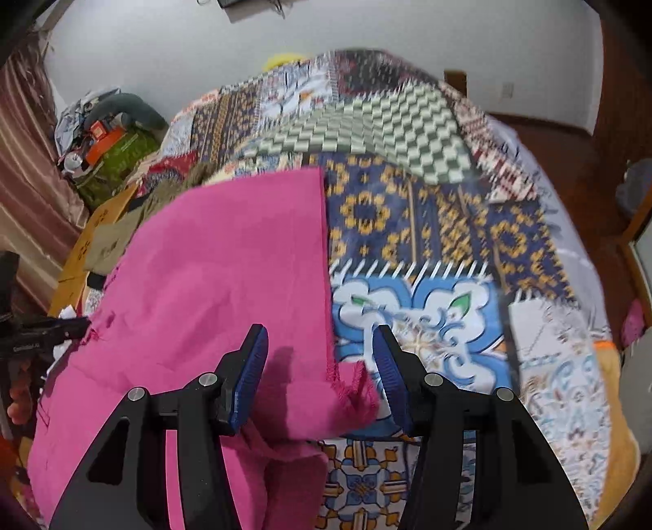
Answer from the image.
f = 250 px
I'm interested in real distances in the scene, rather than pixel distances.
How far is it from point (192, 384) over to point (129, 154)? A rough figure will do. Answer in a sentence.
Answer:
A straight line from point (192, 384) to point (129, 154) would be 170 cm long.
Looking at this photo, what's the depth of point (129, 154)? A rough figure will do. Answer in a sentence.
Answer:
The camera's distance to point (129, 154) comes out to 111 cm.
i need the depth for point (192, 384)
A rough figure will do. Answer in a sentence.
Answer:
As far as I can tell, point (192, 384) is 7 cm from the camera.
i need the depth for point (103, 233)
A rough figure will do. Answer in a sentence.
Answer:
The depth of point (103, 233) is 40 cm.
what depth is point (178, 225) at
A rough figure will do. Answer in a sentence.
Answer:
Seen from the camera, point (178, 225) lies at a depth of 21 cm.
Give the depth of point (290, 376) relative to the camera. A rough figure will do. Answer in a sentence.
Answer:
Point (290, 376) appears at a camera distance of 13 cm.
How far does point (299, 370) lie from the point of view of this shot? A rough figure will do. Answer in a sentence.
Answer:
From the lens, point (299, 370) is about 14 cm away.
